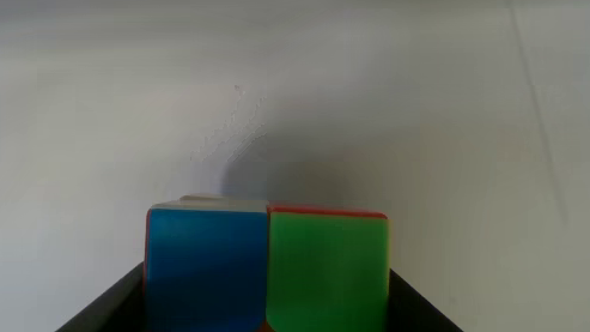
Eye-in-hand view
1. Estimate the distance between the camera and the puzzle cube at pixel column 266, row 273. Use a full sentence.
In this image, the depth of the puzzle cube at pixel column 266, row 273 is roughly 0.088 m.
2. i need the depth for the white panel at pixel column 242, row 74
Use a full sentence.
From where the picture was taken, the white panel at pixel column 242, row 74 is about 0.179 m away.
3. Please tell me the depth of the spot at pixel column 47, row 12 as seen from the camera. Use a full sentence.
The range from the camera to the spot at pixel column 47, row 12 is 0.184 m.
